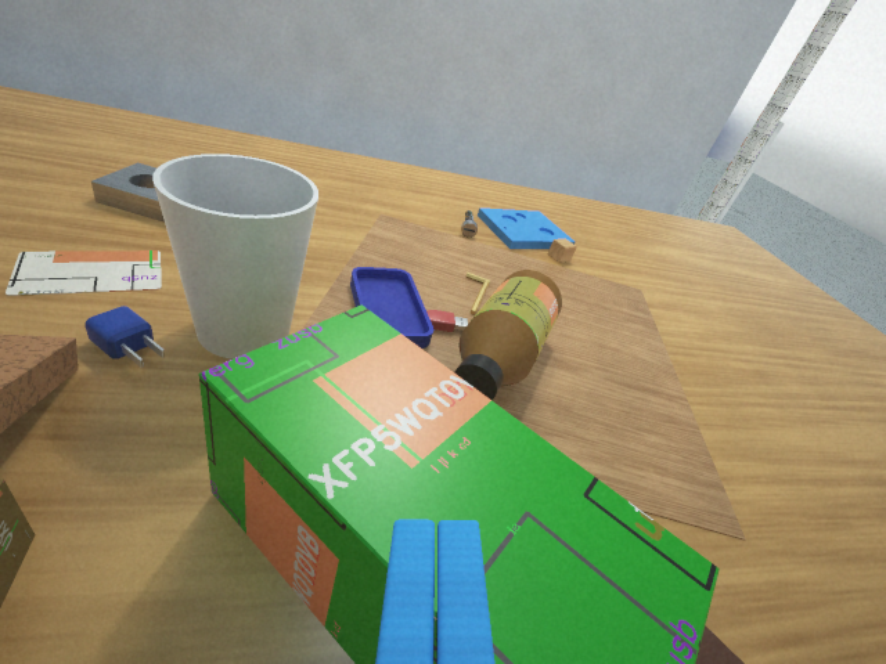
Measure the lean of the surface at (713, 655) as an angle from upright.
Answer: About 90 deg.
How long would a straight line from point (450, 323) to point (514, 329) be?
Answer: About 3.1 inches.
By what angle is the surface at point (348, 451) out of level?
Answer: About 0 deg.
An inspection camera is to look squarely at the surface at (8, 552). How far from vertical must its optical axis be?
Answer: About 90 deg.
